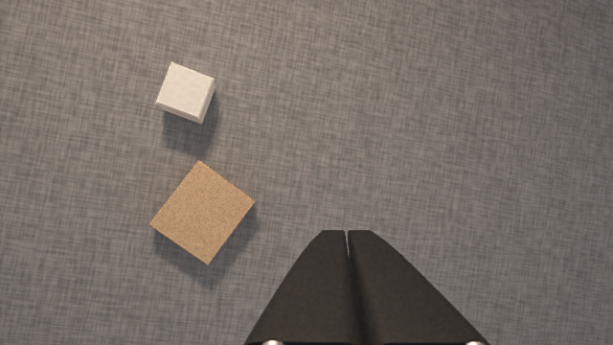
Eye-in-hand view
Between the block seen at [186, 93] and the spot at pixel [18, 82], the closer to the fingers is the block seen at [186, 93].
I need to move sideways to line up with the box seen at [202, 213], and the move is one hundred twenty-two millimetres left.
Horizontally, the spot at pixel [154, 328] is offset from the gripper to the left.
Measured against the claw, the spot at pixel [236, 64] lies left.
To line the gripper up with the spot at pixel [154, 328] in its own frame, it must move two hundred seventy-three millimetres down.
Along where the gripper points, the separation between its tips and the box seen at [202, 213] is two hundred thirty millimetres.
